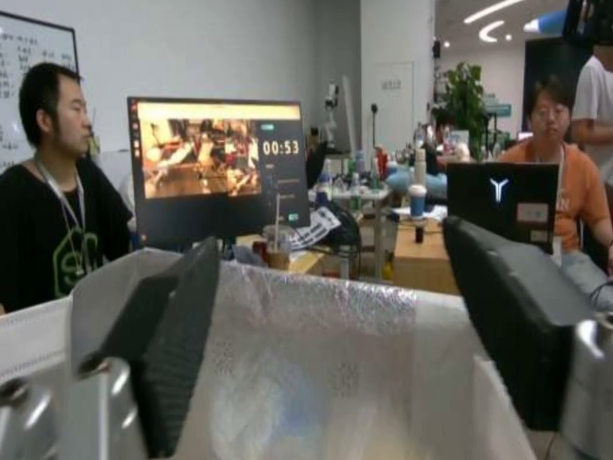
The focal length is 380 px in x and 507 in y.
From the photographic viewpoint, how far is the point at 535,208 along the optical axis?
131.4 centimetres

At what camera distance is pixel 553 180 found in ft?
4.21

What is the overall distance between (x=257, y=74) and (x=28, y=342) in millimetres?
4619

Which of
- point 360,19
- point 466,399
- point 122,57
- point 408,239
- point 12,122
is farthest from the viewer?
point 360,19

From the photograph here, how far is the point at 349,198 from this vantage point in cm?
218.7

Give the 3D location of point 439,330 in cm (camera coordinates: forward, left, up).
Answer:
(22.6, -7.8, -4.4)

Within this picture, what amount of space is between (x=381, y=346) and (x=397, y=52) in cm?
552.1

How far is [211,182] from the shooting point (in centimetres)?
128.1

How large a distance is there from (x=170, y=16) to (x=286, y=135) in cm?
243.3

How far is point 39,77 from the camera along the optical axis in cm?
126.8

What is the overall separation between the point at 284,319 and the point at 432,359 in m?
0.09

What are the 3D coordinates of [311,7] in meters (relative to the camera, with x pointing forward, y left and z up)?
(6.022, -0.077, 2.648)

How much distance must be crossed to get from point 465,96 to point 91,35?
4054mm

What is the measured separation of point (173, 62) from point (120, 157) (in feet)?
3.20

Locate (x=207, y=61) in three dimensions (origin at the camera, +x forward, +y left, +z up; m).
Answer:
(3.756, 0.981, 1.254)

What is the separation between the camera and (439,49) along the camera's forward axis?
5.41 m

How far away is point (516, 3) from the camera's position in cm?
520.2

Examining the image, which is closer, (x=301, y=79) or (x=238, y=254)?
(x=238, y=254)

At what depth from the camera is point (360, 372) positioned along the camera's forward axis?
0.24m

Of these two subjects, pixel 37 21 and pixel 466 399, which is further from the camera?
pixel 37 21

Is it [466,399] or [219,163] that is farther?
[219,163]

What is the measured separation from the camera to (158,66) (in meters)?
3.15

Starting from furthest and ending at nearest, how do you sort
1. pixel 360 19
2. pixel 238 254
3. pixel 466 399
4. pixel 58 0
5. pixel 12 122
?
pixel 360 19, pixel 58 0, pixel 12 122, pixel 238 254, pixel 466 399
